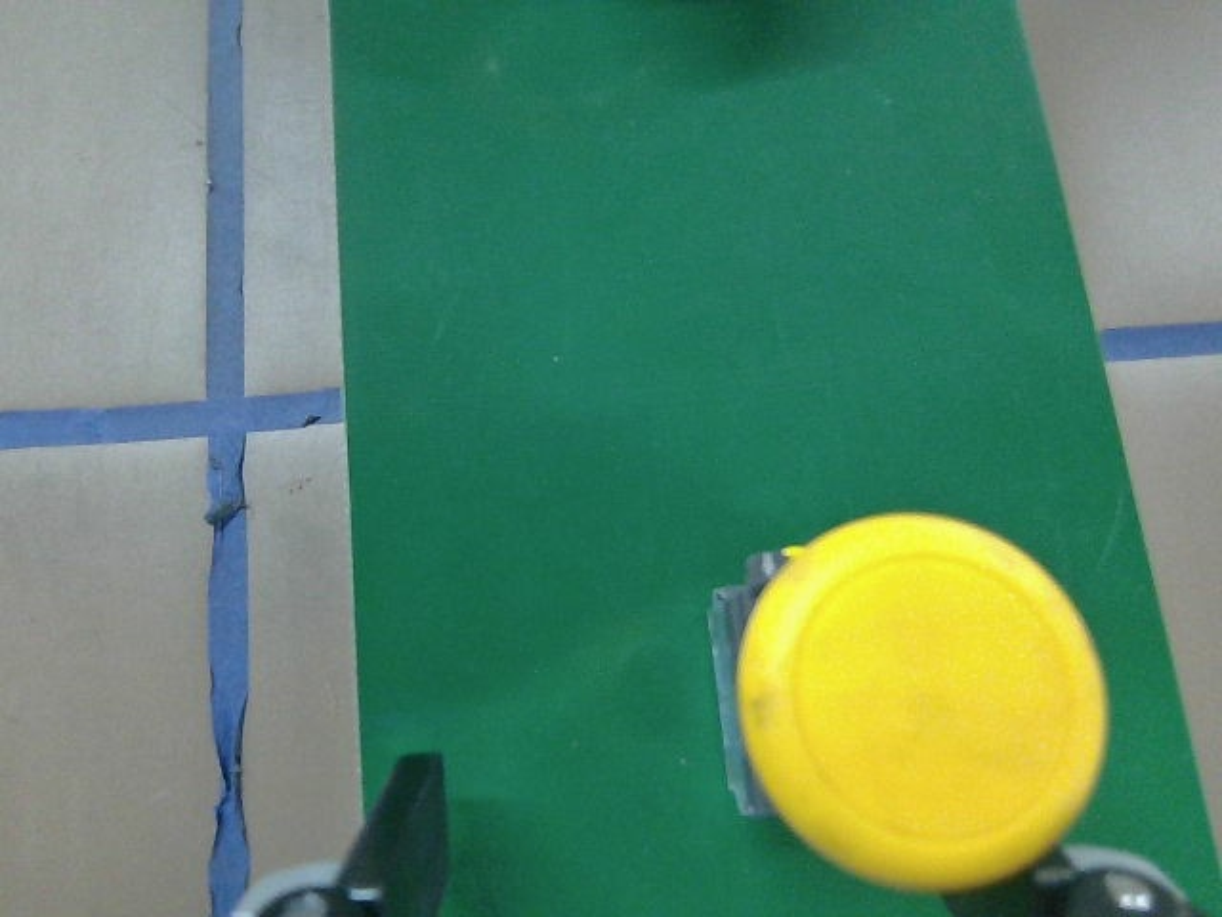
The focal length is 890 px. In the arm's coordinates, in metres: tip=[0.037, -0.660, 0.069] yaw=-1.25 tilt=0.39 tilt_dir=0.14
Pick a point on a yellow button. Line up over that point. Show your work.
Yellow button: pixel (923, 698)
Spot straight below the gripper: (680, 778)
Offset right in the image ≈ 0.024 m
Offset up in the image ≈ 0.013 m
Image right, in the arm's axes = (cos(yaw), sin(yaw)) = (cos(-1.25), sin(-1.25)) = (0.315, -0.949)
Image up, in the arm's axes = (-sin(yaw), cos(yaw)) = (0.949, 0.315)
Move = offset right × image right + offset up × image up = 0.024 × (0.315, -0.949) + 0.013 × (0.949, 0.315) = (0.020, -0.019) m
Goal = tip + move = (0.037, -0.660) + (0.020, -0.019) = (0.057, -0.679) m
Distance to move = √(0.020² + (-0.019)²) = 0.028 m
Lined up already (within 0.02 m)? 0.028 ≥ 0.02, so no
